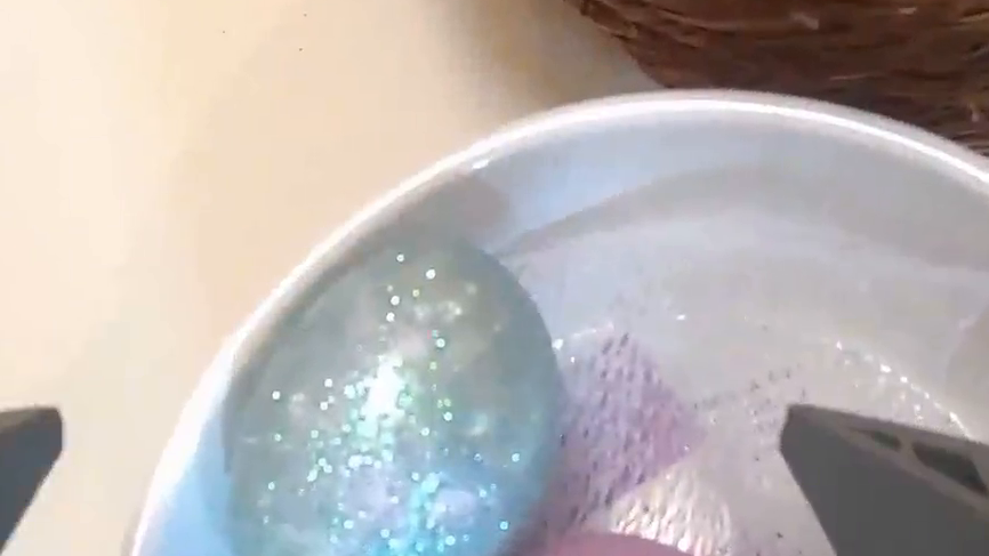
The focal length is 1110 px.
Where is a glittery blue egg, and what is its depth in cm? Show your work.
Location: (392, 422)
Opposite edges: (262, 346), (521, 543)
Size in pixels = sqrt((521 - 262)^2 + (543 - 346)^2) = 325 px
True size: about 4.2 cm
Distance from the camera = focal length * true size / size in pixels = 1110 * 4.2 / 325 = 14.3 cm
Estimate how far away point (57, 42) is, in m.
0.274
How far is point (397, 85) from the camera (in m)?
0.235
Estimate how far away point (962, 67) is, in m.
0.153
